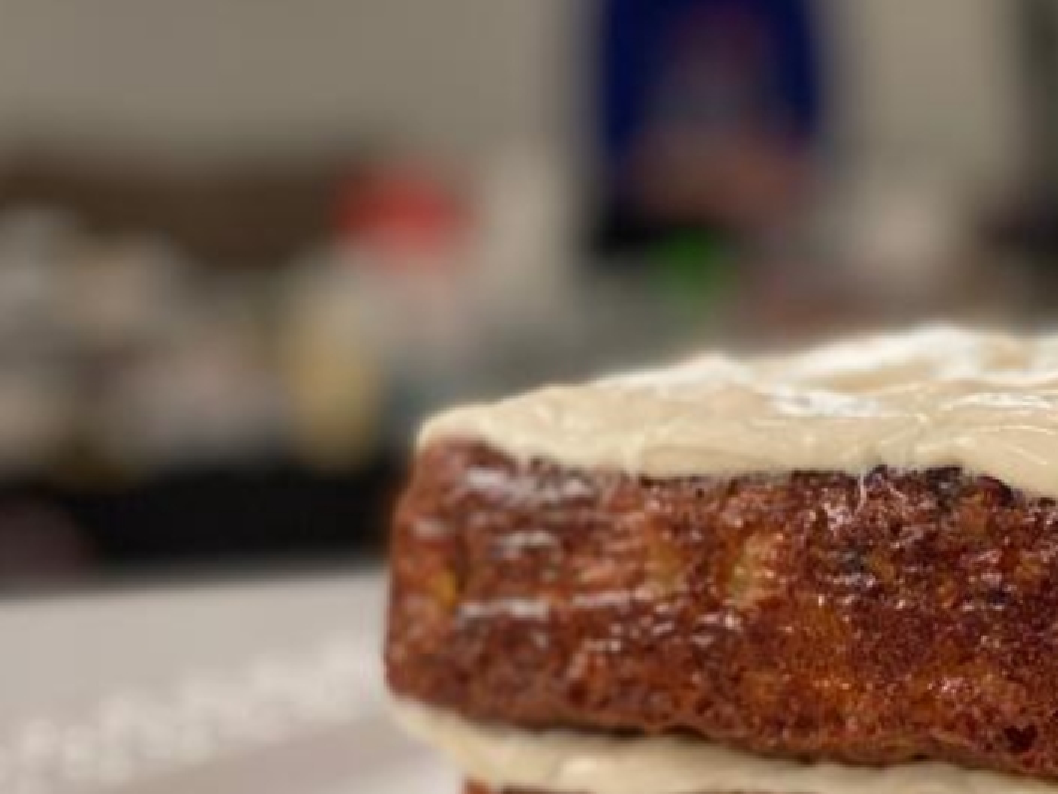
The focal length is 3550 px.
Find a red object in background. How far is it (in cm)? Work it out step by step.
Position in the image: (402, 213)
Opposite edges: (339, 206), (468, 222)
Span in the image = sqrt((468 - 339)^2 + (222 - 206)^2) = 130 px
True span ≈ 15.0 cm
Depth = focal length * true span / span in the image = 3550 * 15.0 / 130 = 409.6 cm
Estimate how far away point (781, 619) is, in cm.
154.9
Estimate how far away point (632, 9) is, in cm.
405.2
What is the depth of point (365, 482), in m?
3.545
